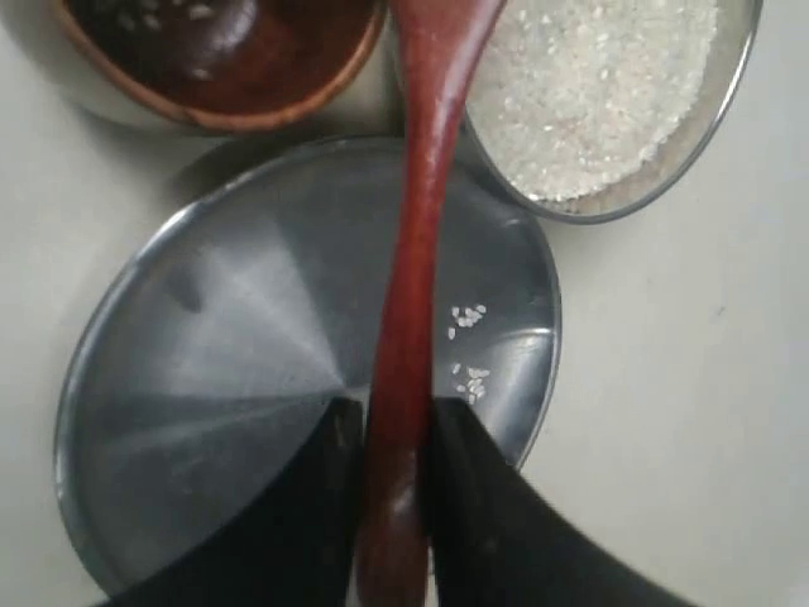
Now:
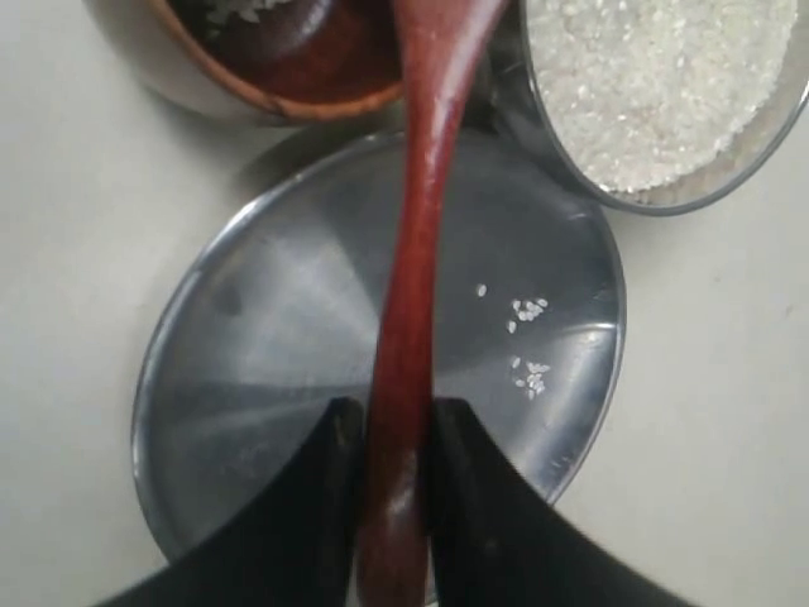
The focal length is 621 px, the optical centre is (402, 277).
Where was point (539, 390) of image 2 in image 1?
[479, 394]
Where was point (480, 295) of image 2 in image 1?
hidden
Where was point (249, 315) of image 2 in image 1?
[180, 327]
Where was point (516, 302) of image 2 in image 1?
[455, 309]
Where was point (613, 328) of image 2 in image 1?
[550, 333]
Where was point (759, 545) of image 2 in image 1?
[696, 539]
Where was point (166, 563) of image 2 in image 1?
[96, 584]
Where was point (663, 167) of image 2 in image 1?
[589, 176]
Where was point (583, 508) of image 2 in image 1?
hidden
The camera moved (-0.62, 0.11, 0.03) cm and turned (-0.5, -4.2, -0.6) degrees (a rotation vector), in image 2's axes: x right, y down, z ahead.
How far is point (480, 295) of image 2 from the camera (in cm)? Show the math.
Match in image 1: hidden, so can't triangulate
Depth ≈ 25.0 cm
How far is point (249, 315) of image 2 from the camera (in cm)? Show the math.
Match in image 1: (180, 327)
Lens distortion: small
Corrected for the turn = (180, 327) rotated by (0.5, 4.2, 0.6) degrees = (230, 318)
Shift in x = 230 - 249 = -19 px
Pixels from centre = 230 - 402 = -172 px
Depth = (focal length · move right - pixels from centre · move ahead) / shift = (621 · (-0.62) - (-172) · 0.03) / (-19) = (-385.02 - (-5.16)) / (-19) = -379.86 / (-19) = 20.0 cm
